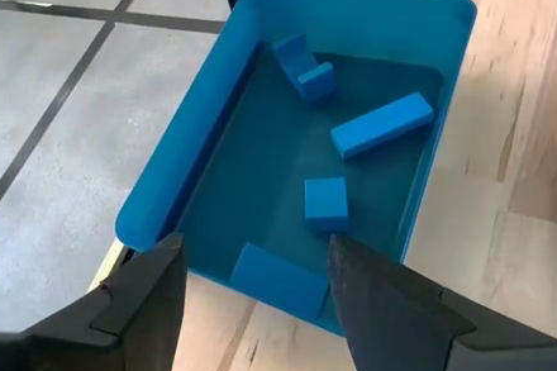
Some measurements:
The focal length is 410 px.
Q: Can the hand, opened 13 millimeters, get around the blue block at (406, 114)? Return a boolean.
A: False
Q: How far do you reckon the blue bin at (243, 147) is from the blue block at (406, 114) in millimeters?
A: 135 millimeters.
Q: Farther one, the blue block at (406, 114) or the blue bin?
A: The blue bin.
Q: What's your best estimate of how long the blue block at (406, 114) is in millimeters?
A: 76 millimeters.
